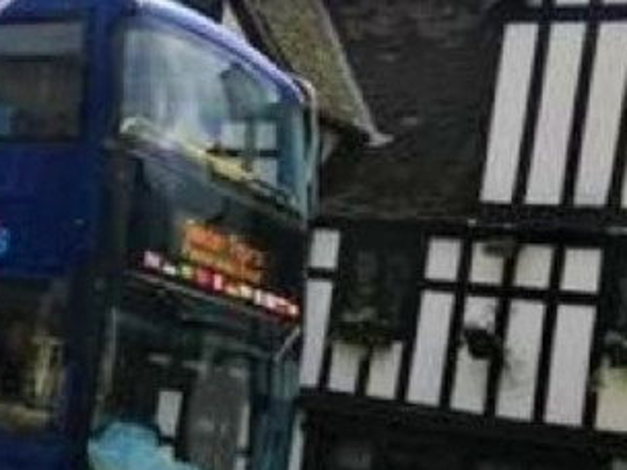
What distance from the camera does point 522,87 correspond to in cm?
2028

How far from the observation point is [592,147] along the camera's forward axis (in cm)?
1973

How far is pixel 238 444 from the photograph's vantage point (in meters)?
13.4

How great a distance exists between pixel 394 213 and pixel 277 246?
23.1 ft

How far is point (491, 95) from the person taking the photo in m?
21.5

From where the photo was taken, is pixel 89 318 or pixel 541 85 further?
pixel 541 85

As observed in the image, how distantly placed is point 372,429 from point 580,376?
2436 mm

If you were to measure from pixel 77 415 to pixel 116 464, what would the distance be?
0.46m

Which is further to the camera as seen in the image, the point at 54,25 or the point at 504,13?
the point at 504,13

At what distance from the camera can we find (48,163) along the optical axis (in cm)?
1265

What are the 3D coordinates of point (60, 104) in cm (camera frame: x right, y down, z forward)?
(-169, -88, 1274)

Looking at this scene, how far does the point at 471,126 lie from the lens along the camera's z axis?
71.3 ft

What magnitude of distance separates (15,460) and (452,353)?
8.20 metres

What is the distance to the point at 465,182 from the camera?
20.8 metres

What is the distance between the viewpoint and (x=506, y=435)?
762 inches

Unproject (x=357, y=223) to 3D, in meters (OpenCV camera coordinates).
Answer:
(0.48, -0.13, 21.02)

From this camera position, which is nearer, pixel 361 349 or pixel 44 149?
pixel 44 149

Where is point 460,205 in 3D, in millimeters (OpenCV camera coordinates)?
(1552, -319, 20436)

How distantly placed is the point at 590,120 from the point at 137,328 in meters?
8.53

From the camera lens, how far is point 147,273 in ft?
41.0

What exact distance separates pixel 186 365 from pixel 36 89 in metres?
2.15
